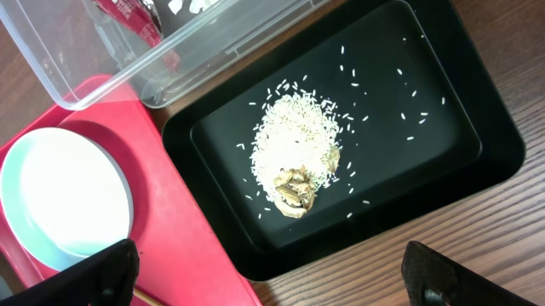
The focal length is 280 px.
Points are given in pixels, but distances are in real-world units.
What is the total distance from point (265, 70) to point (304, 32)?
0.166 feet

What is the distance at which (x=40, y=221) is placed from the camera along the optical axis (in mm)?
361

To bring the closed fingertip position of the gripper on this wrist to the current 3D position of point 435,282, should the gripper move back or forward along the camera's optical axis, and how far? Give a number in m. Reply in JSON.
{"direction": "back", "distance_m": 0.018}

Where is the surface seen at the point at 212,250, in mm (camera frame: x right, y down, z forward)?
(-67, 115, 322)

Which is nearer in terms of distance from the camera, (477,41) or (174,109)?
(477,41)

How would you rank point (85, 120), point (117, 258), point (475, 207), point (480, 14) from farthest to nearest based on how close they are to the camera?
point (85, 120)
point (475, 207)
point (480, 14)
point (117, 258)

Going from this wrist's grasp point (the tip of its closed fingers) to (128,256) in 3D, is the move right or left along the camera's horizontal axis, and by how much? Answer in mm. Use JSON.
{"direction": "left", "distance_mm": 46}

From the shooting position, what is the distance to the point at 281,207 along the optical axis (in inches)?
11.48

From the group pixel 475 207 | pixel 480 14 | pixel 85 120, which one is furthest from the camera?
pixel 85 120

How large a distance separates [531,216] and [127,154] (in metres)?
0.416

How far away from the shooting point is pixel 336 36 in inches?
10.10

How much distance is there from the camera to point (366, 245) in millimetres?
284

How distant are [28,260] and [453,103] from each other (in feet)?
1.828

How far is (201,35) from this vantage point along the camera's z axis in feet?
0.655

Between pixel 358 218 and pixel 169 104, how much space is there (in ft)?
0.768

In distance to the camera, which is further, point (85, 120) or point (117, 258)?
point (85, 120)

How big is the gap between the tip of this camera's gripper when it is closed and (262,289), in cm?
25.5

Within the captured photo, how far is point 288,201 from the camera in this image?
0.287 metres

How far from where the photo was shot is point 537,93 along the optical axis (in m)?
0.233

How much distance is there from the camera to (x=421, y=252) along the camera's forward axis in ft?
0.275

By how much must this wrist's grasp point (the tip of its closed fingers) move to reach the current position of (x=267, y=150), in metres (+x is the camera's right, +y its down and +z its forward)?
(-0.002, -0.037, 0.190)

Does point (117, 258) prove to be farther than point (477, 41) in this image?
No

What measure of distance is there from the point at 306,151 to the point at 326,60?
89 millimetres

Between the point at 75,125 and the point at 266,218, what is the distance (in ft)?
0.840

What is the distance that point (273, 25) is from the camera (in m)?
0.263

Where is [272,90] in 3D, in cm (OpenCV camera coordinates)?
(0.2, -6.2, 27.6)

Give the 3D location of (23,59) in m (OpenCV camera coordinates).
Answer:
(-0.300, -0.114, 0.333)
